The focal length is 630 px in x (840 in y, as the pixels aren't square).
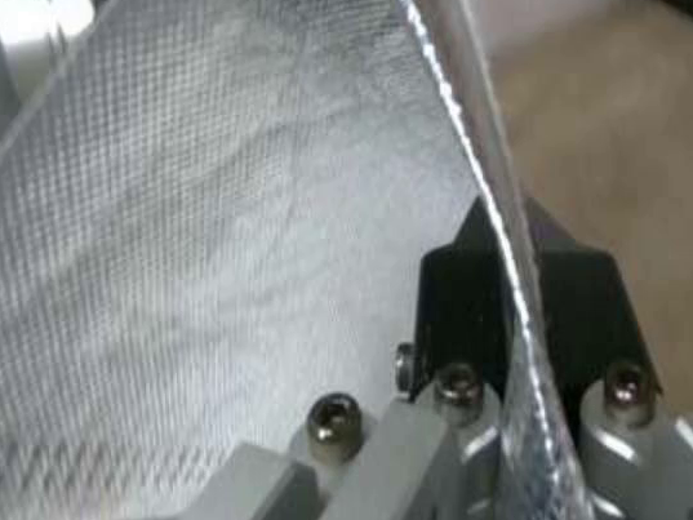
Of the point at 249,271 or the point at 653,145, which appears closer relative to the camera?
the point at 249,271

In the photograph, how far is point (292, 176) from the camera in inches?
6.94

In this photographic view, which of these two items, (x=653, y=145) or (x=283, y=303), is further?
(x=653, y=145)

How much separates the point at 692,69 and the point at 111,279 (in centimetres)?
111.5

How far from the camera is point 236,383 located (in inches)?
7.27

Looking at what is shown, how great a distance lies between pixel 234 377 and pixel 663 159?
87.7cm

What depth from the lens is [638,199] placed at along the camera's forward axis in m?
0.84

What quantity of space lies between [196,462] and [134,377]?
24 millimetres

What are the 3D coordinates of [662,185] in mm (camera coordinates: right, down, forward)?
(457, -79, 842)

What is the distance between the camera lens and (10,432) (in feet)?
0.58

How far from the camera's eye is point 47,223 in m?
0.17

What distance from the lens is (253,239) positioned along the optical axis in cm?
18.1

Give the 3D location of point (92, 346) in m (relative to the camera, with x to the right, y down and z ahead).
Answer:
(-0.066, 0.017, 0.180)

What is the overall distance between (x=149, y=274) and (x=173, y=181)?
0.02m

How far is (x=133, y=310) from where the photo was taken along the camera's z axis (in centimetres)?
18.2

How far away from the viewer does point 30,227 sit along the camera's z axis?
17.1cm

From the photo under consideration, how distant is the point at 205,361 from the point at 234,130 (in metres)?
0.05

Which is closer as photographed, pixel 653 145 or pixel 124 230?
pixel 124 230

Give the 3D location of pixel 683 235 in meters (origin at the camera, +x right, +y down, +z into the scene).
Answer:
(0.441, -0.022, 0.760)

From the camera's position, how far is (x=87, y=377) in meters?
0.18

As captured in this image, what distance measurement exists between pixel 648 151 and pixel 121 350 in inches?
35.99
